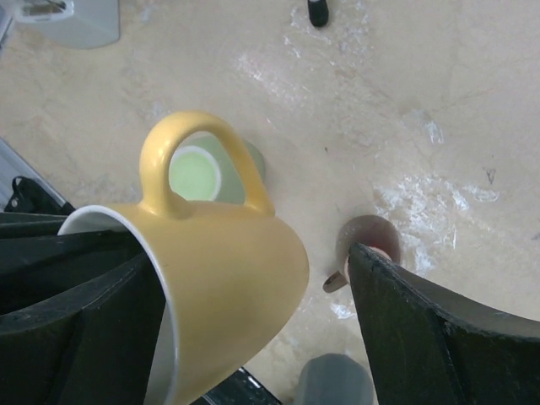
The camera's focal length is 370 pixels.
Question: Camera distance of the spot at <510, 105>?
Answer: Roughly 0.344 m.

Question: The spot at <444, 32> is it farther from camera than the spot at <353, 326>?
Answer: no

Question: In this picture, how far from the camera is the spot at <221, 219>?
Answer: Roughly 0.146 m from the viewpoint.

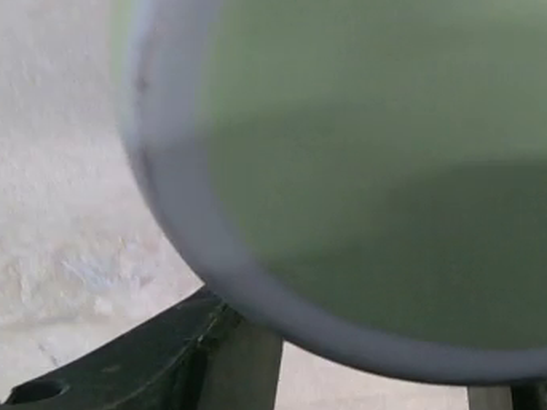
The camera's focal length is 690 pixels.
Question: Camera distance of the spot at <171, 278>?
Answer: Roughly 0.216 m.

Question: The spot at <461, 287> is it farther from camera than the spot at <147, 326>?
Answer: no

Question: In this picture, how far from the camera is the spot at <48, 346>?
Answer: Roughly 0.245 m from the viewpoint.

